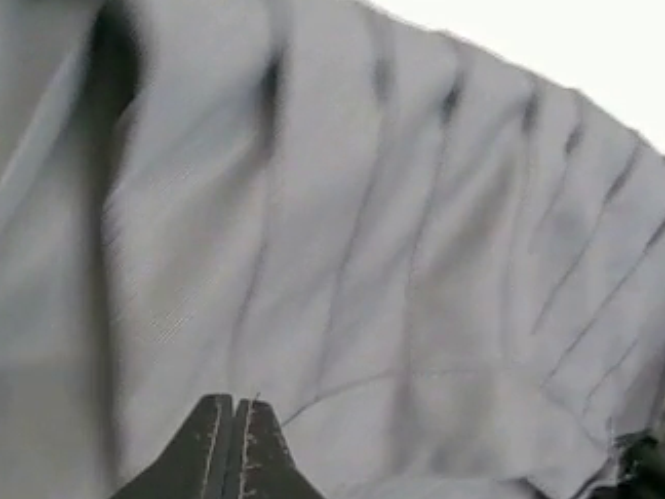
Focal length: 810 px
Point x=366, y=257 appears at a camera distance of 0.26 metres.
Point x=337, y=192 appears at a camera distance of 0.23 metres.
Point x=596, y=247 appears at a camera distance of 0.37 metres.
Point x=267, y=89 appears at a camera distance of 0.21 metres.
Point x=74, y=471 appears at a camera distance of 0.19 metres.
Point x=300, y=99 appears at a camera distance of 0.21 metres.
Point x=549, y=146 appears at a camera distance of 0.32 metres.
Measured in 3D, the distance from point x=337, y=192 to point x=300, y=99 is 0.03 metres.
